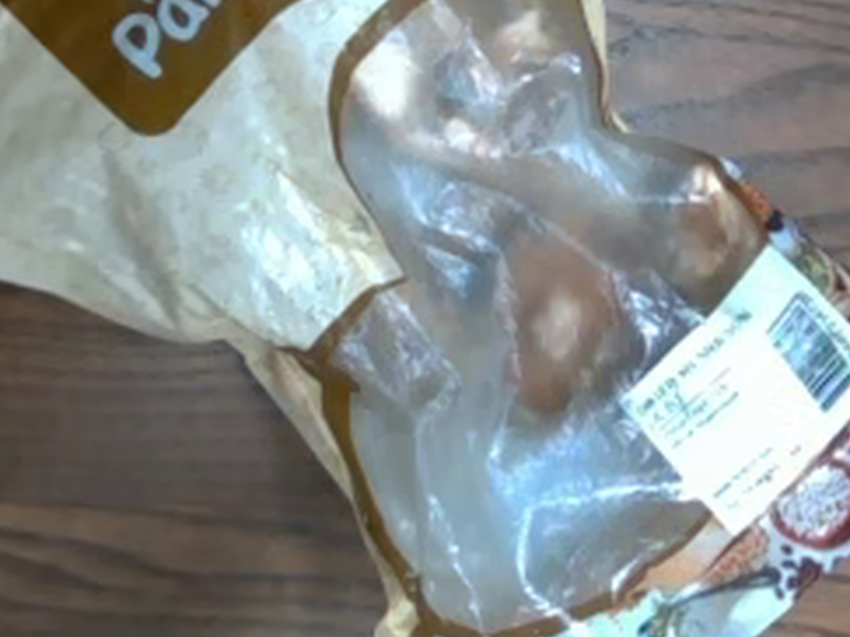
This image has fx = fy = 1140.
Between the white barcode label near (750,397) and the snack bag near (218,110), the lens is nearest to the snack bag.
The distance separating the white barcode label near (750,397) and the snack bag near (218,110) is roughly 11.9 centimetres.
The breadth of the white barcode label near (750,397) is about 4.6 centimetres.
